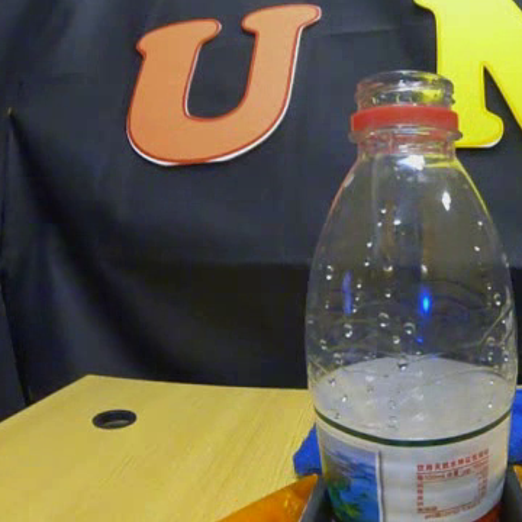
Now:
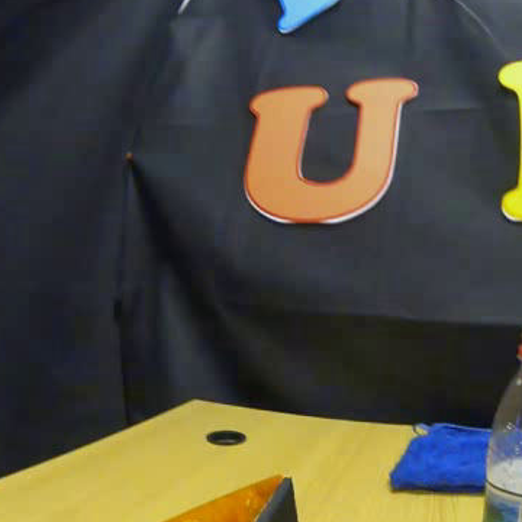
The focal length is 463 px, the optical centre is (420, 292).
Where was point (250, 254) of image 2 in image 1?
[132, 204]
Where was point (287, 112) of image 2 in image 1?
[176, 47]
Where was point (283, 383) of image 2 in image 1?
[180, 349]
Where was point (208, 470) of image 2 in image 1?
[95, 459]
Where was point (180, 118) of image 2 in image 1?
[67, 66]
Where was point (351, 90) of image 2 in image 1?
[247, 19]
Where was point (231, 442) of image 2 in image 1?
[120, 424]
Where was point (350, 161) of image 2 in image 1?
[242, 93]
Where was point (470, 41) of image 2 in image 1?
out of view
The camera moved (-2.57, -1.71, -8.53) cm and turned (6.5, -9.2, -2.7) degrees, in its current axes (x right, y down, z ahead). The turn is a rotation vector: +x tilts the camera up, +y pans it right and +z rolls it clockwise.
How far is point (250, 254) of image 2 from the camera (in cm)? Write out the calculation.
Match in image 1: (132, 204)
Lens distortion: too large to triangulate
Estimated depth ≈ 67.9 cm
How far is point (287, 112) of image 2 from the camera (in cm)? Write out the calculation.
Match in image 1: (176, 47)
Lens distortion: too large to triangulate
Estimated depth ≈ 70.1 cm
